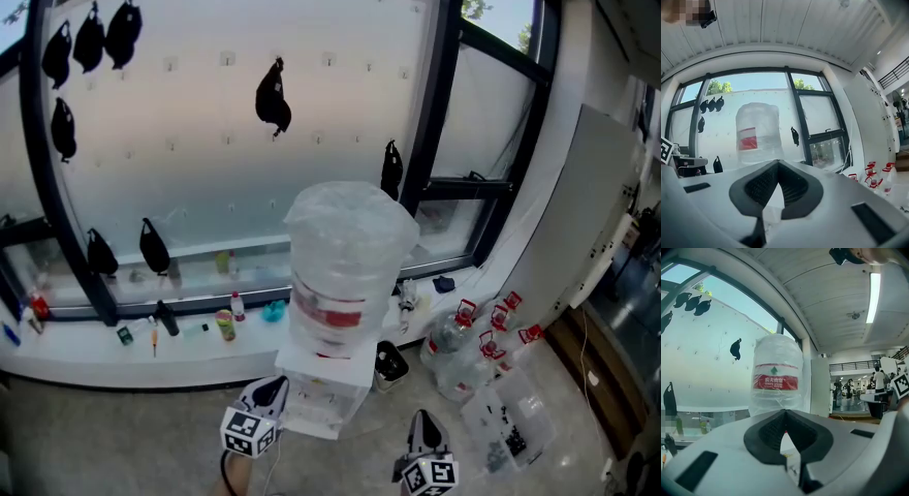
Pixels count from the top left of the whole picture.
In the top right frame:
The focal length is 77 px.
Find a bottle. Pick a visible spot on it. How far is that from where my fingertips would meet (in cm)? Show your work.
Where the fingertips would meet: pixel (773, 160), depth ≈ 10.7 cm
Bottle: pixel (757, 133), depth ≈ 35.3 cm
Forward = object depth − fingertip depth = 35.3 − 10.7 = 24.6 cm
Right of the fingertips ≈ -9.0 cm
Down from the fingertips ≈ -0.8 cm
Total distance = √(forward² + right² + down²) = √(24.6² + (-9.0)² + (-0.8)²) = 26.2 cm
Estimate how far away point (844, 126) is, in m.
1.253
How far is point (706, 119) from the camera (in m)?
1.019
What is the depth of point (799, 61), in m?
1.380
